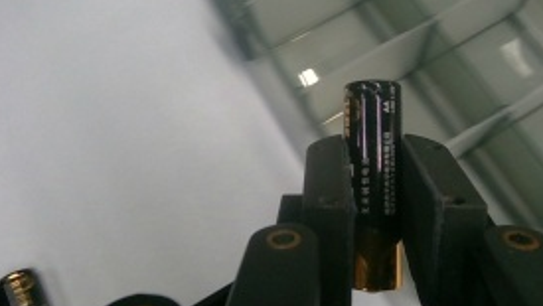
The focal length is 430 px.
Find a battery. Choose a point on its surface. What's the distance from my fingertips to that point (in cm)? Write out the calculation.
Where the fingertips would meet: pixel (366, 178), depth ≈ 11.2 cm
Battery: pixel (372, 95), depth ≈ 9.1 cm
Ahead = object depth − fingertip depth = 9.1 − 11.2 = -2.1 cm
Right of the fingertips ≈ -0.1 cm
Down from the fingertips ≈ -1.9 cm
Straight-line distance = √(ahead² + right² + down²) = √((-2.1)² + (-0.1)² + (-1.9)²) = 2.8 cm
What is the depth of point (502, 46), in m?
0.217
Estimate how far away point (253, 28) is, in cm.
18.4
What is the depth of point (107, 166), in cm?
20.6
